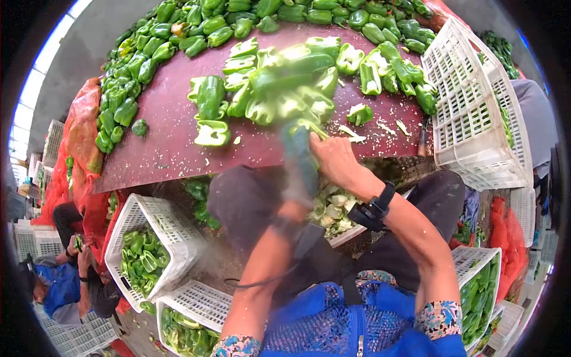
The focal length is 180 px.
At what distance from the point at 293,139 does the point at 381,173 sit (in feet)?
1.70

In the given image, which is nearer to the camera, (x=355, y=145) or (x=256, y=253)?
(x=256, y=253)

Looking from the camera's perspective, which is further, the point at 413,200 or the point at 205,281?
the point at 205,281

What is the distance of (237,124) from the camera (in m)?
0.47

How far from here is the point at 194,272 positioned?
778 millimetres

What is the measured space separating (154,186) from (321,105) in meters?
0.98

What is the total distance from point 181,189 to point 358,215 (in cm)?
85.8

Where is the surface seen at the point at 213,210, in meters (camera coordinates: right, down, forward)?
(-0.146, 0.045, 0.355)

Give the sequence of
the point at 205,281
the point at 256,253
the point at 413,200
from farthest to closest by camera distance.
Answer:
the point at 205,281
the point at 413,200
the point at 256,253

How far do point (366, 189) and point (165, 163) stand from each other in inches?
21.97

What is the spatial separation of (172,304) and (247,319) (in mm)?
536

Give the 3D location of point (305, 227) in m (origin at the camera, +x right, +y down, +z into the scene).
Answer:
(0.037, 0.068, 0.316)

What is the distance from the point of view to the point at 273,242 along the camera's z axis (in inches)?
12.37

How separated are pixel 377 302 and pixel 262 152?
0.43m

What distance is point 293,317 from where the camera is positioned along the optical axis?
0.27 meters

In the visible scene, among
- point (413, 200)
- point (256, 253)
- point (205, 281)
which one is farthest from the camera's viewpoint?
point (205, 281)

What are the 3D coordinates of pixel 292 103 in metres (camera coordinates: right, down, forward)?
(0.022, -0.220, 0.438)

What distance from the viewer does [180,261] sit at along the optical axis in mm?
611

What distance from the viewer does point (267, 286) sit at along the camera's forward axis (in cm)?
29.9

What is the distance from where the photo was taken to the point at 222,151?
0.47 metres

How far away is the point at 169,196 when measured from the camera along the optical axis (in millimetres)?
854

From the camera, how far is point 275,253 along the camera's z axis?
0.31 m
